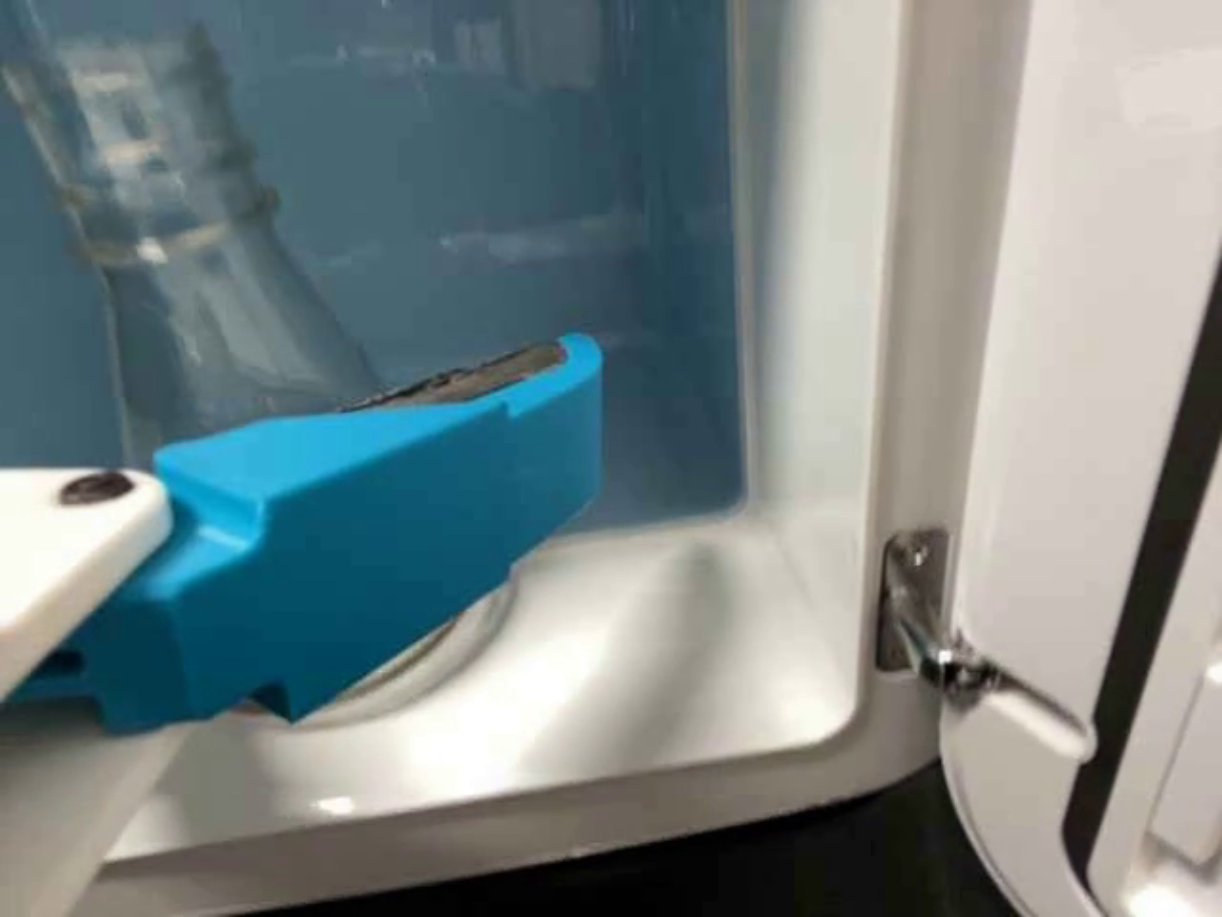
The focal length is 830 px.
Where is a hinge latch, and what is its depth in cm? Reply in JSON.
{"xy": [913, 635], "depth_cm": 15.2}
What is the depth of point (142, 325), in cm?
16.5
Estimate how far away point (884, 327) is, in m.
0.131
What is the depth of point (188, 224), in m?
0.158
